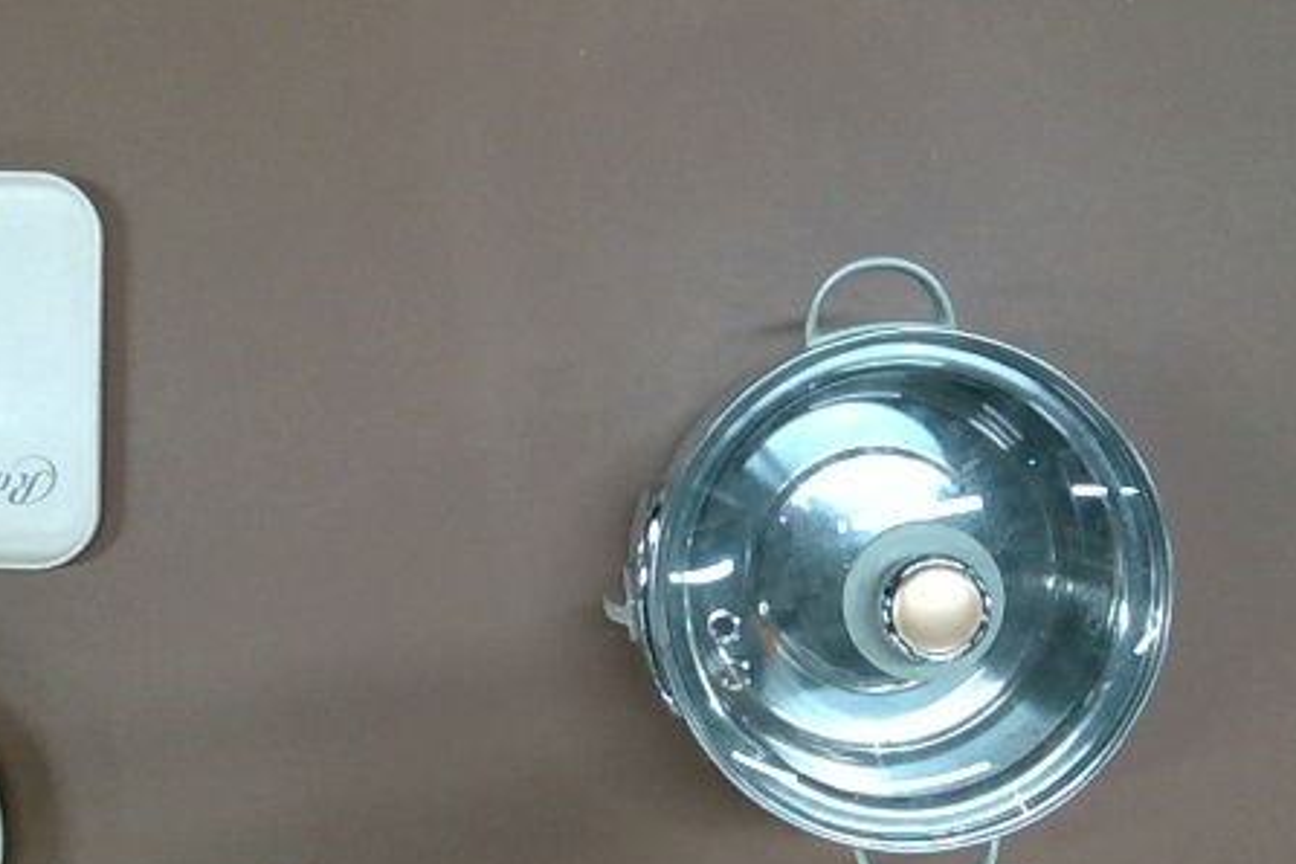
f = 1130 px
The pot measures 24.3 centimeters across.
